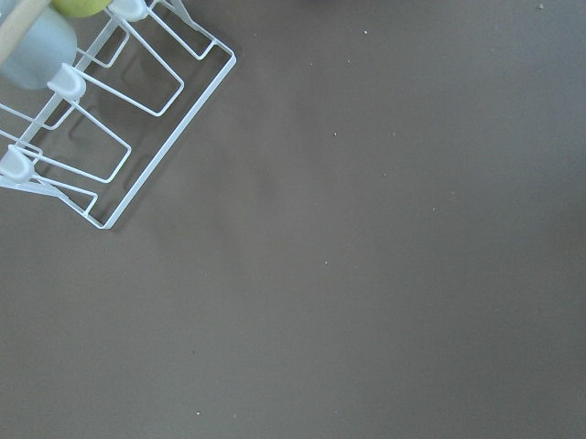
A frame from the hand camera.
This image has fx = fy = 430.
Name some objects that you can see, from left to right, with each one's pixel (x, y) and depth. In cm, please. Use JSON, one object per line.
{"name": "wooden stick", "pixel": [12, 31], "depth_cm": 27.8}
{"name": "white wire rack", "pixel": [18, 165], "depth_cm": 29.0}
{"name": "light blue cup", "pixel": [50, 42], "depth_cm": 34.5}

